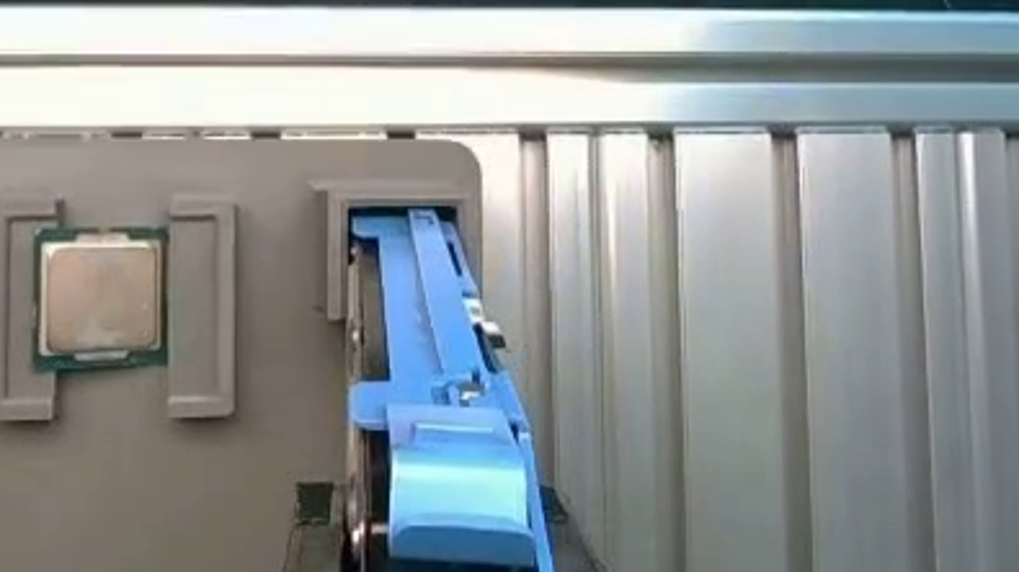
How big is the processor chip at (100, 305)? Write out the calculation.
Physical size: about 3.5 cm
Edge pixels: (100, 233), (100, 364)
Size in pixels = 364 - 233 = 131 px
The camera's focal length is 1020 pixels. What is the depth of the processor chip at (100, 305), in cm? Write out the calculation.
Depth = focal length * physical size / size in pixels = 1020 * 3.5 / 131 = 27.3 cm
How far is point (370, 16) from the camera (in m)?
0.305
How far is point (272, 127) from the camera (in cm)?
30.1
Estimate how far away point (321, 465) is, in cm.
27.4
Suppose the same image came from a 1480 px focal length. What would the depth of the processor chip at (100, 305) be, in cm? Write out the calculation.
Depth = focal length * physical size / size in pixels = 1480 * 3.5 / 131 = 39.5 cm
